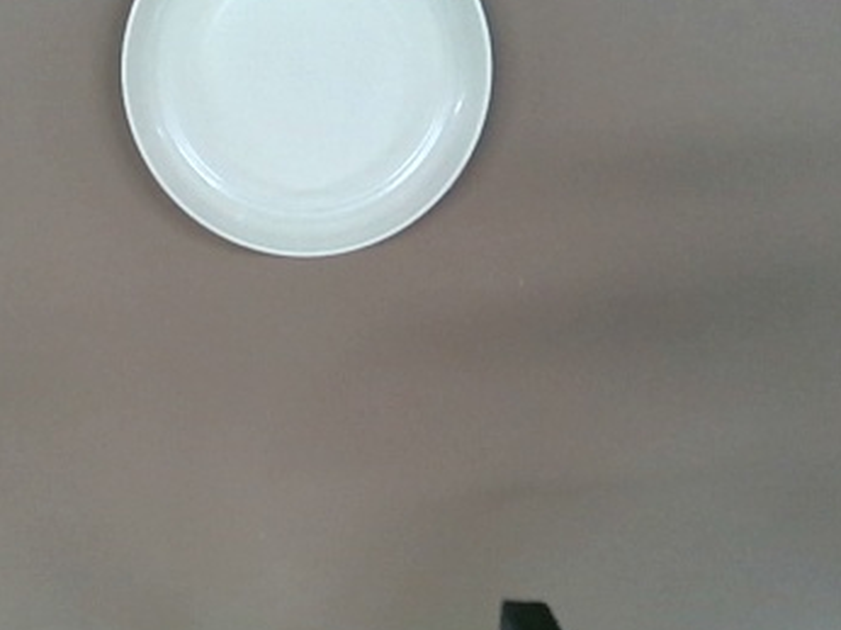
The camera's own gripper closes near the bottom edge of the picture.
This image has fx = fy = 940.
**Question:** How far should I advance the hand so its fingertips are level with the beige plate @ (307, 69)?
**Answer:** 37.2 cm

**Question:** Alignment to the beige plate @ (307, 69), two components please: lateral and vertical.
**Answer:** Right by 2.2 cm, then up by 13.3 cm

